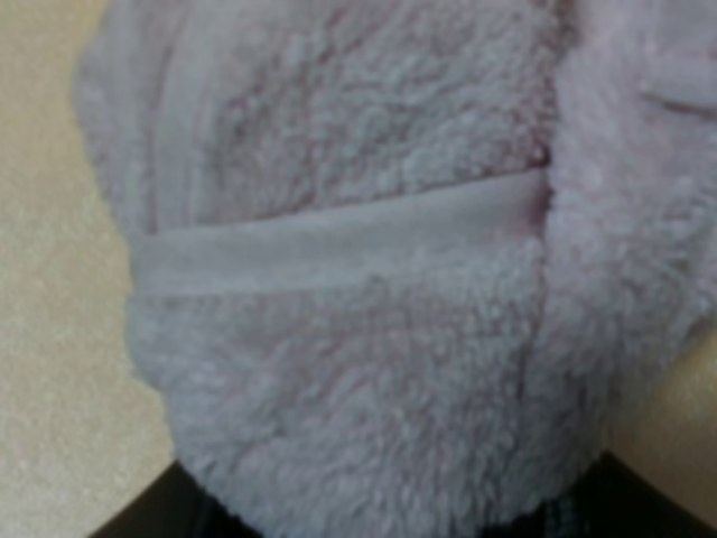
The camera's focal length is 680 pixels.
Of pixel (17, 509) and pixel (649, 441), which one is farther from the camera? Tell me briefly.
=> That's pixel (17, 509).
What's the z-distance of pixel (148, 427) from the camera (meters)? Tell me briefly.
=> Roughly 0.156 m.
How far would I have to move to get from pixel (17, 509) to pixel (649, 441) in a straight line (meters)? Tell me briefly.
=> Straight line: 0.145 m.
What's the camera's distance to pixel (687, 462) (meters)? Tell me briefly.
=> Approximately 0.143 m.
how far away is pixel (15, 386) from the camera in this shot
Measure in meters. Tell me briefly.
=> The depth is 0.157 m.
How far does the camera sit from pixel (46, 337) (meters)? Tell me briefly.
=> It's about 0.154 m away.
